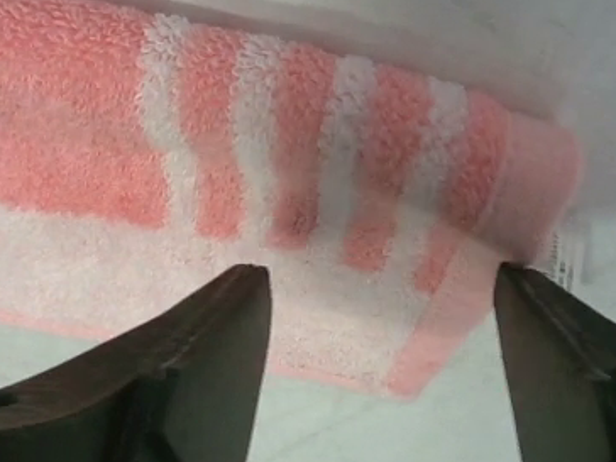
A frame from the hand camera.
Input: Tell me which of pixel (559, 439) and pixel (110, 2) sits nearer to the lens. Reply in plain English.
Output: Weighing pixel (559, 439) against pixel (110, 2) for camera distance, the nearer is pixel (559, 439).
Input: please estimate depth for pixel (283, 290)
Reply in plain English.
Output: Seen from the camera, pixel (283, 290) lies at a depth of 7.3 inches.
Input: Which is farther from the spot the photo was taken from, pixel (347, 430) or pixel (334, 168)? Reply in plain English.
Output: Between pixel (347, 430) and pixel (334, 168), the more distant from the lens is pixel (347, 430).
Input: Is pixel (56, 46) in excess of 3 inches from the lens?
Output: yep
